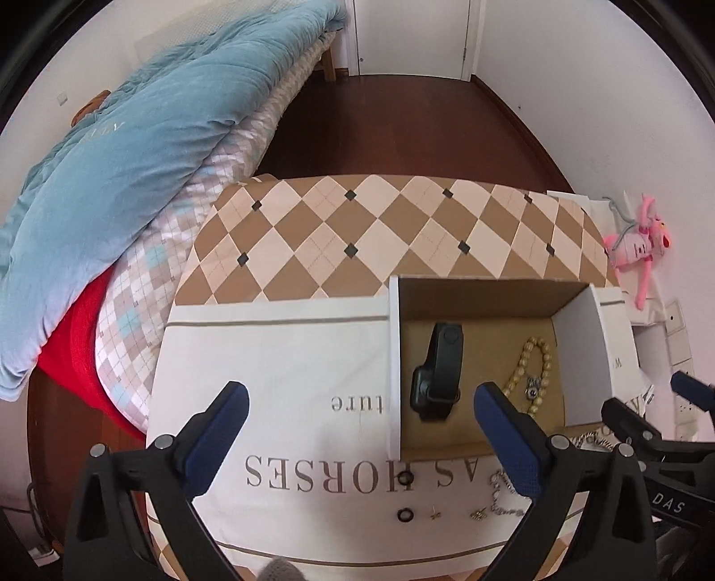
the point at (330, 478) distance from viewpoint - 19.0 cm.
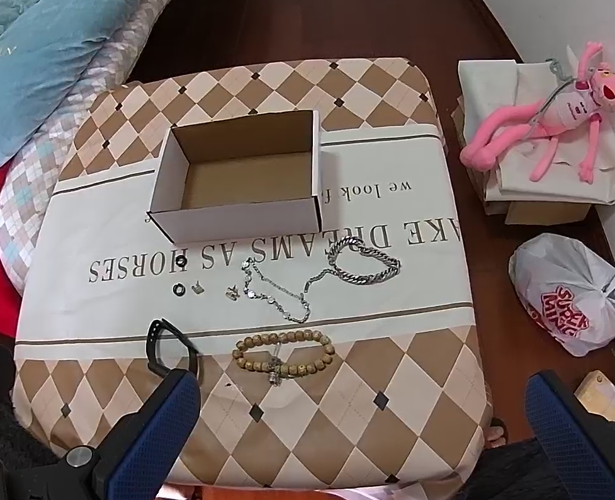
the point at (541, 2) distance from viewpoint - 83.2 cm.
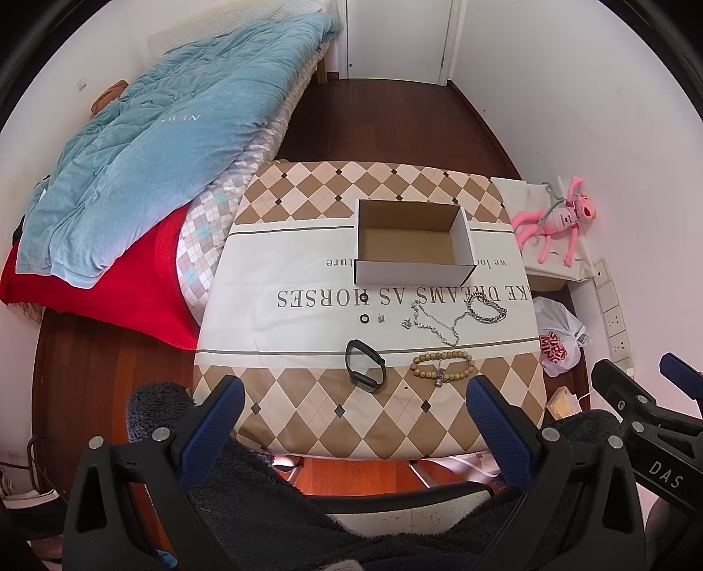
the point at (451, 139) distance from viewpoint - 134.4 cm.
